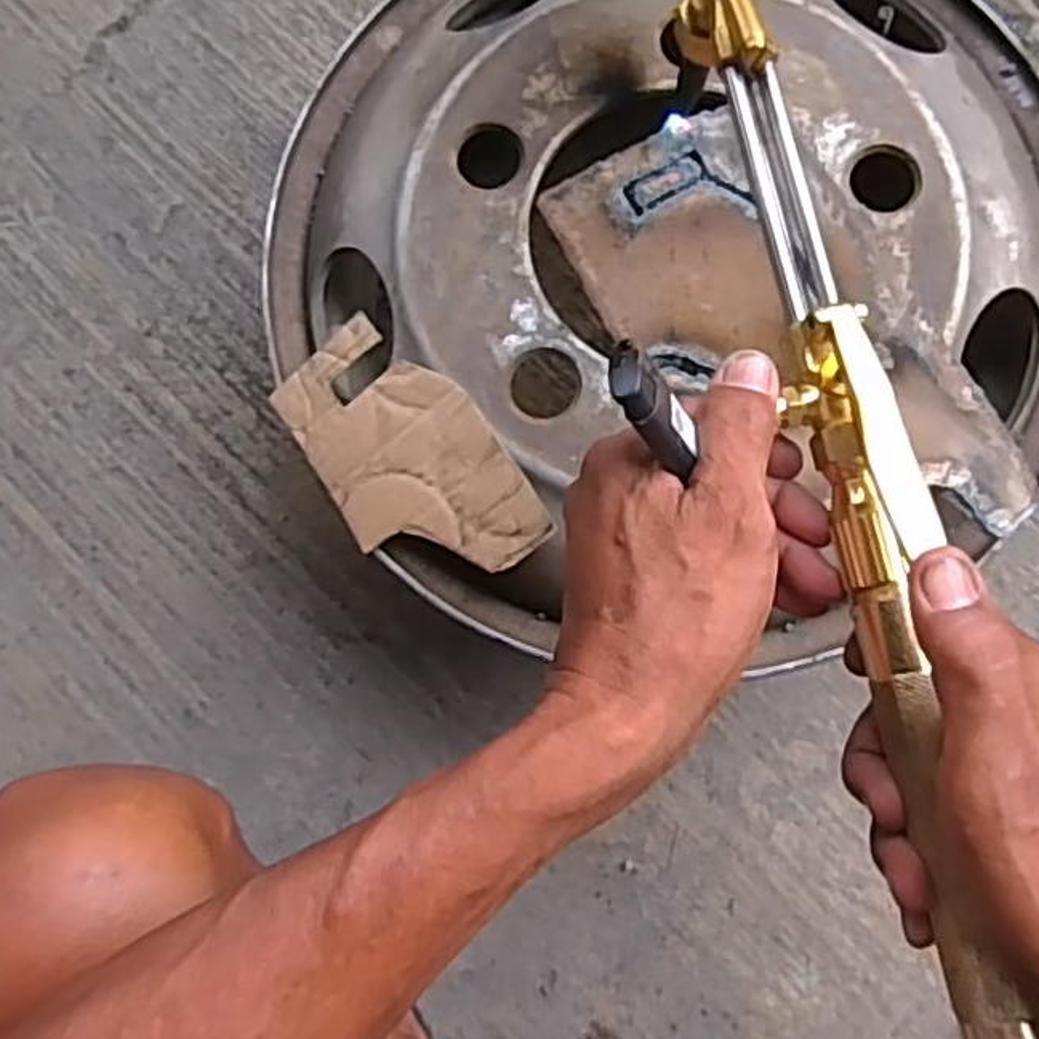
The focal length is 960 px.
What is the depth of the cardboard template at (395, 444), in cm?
47.1
